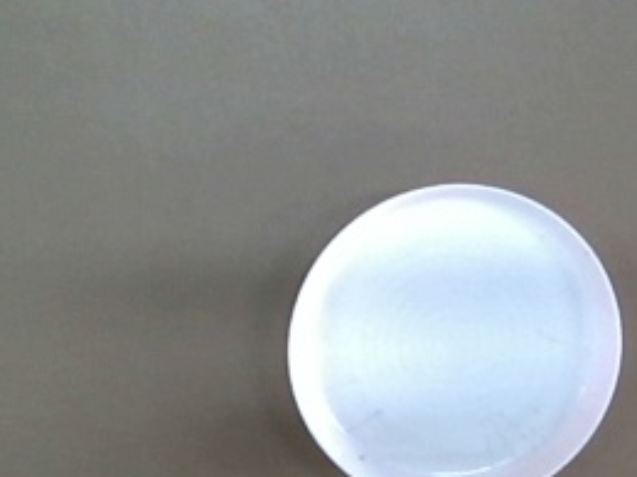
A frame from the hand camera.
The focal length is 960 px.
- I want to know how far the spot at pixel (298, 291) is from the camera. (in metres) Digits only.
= 0.538
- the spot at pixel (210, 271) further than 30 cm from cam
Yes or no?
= Yes.
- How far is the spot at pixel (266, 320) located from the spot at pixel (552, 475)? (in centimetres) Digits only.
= 18.6
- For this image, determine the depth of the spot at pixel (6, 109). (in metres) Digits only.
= 0.526
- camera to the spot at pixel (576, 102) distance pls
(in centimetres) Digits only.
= 52.6
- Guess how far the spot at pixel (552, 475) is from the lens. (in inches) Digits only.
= 21.0
